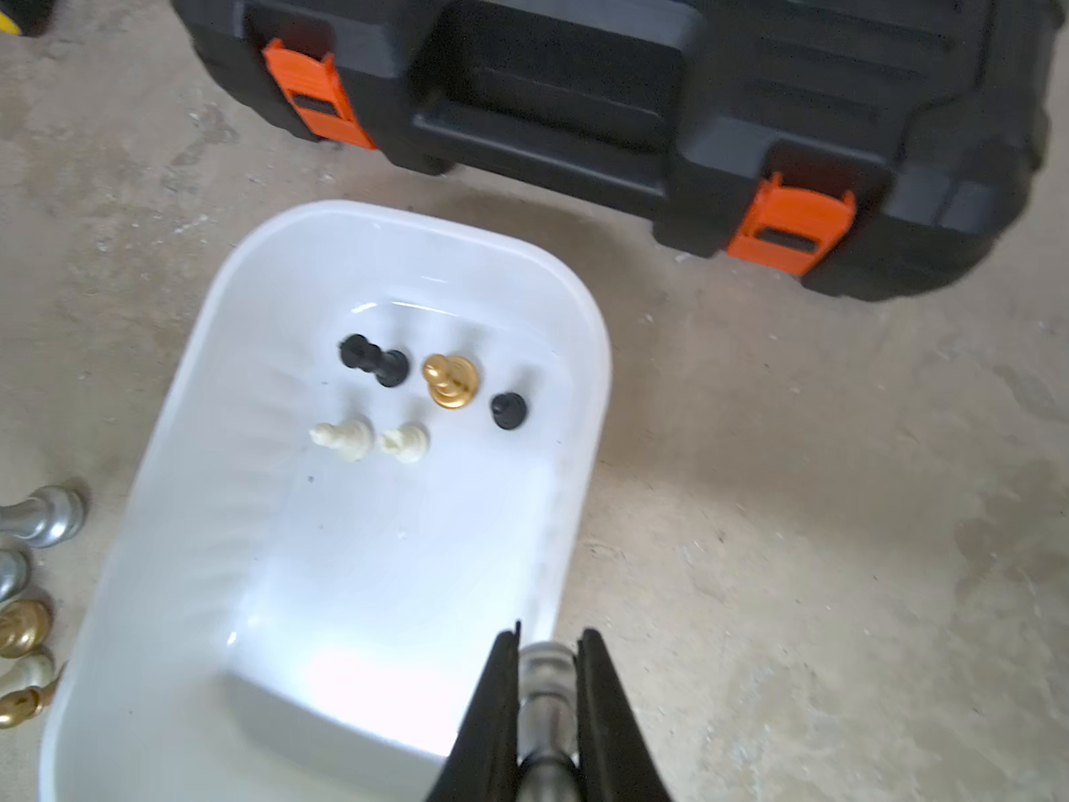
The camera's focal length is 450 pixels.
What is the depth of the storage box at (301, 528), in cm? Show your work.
Actual size ≈ 16.5 cm
Endpoints: (138, 469), (556, 621)
Apparent size = √((556 − 138)² + (621 − 469)²) = 445 px
Distance = focal length × actual size / apparent size = 450 × 16.5 / 445 = 16.7 cm
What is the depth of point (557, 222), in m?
0.247
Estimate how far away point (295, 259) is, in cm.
19.9
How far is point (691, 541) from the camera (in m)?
0.214
